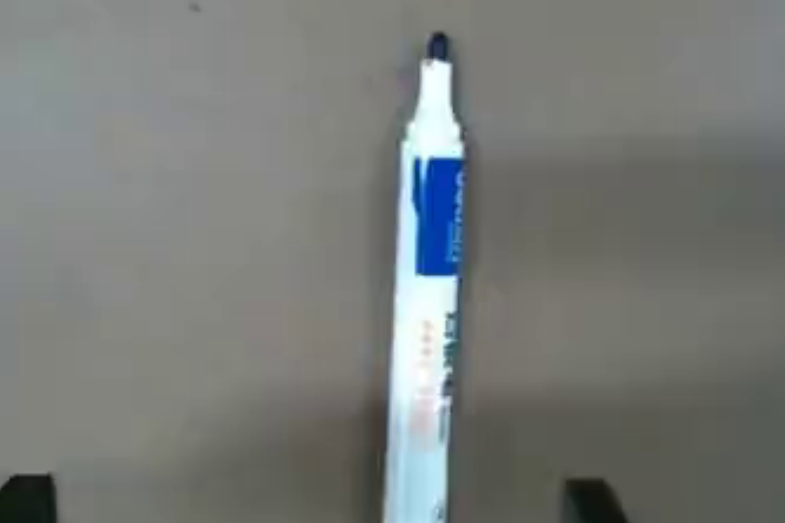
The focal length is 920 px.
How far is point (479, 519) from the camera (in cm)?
23.0
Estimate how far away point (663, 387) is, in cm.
22.6
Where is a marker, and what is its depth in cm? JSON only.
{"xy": [420, 333], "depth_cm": 22.0}
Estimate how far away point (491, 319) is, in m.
0.228
